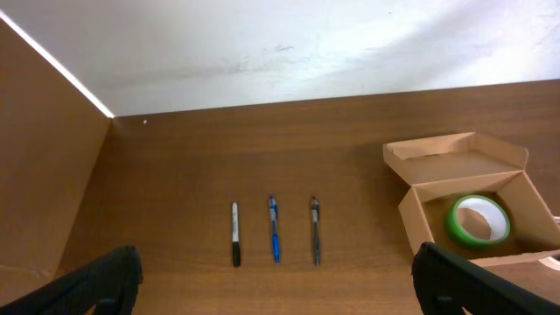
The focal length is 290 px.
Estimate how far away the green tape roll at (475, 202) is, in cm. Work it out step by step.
Actual span ≈ 9.7 cm
Edge pixels: (477, 195), (477, 248)
Span in the image = 248 − 195 = 53 px
Depth = focal length × actual span / span in the image = 290 × 9.7 / 53 = 53.1 cm
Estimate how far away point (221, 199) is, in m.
0.642
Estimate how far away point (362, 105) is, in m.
0.723
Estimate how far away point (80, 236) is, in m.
0.641
